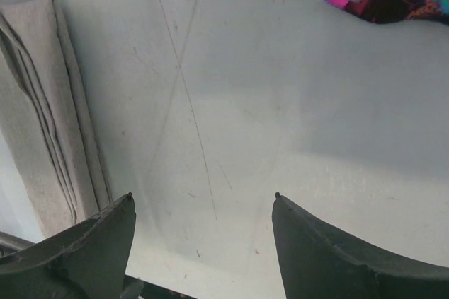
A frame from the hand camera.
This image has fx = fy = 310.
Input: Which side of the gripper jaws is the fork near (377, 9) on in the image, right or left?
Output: Right
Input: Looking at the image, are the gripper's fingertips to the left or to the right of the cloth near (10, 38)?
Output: Right
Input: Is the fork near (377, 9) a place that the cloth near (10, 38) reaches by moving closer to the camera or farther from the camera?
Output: Closer
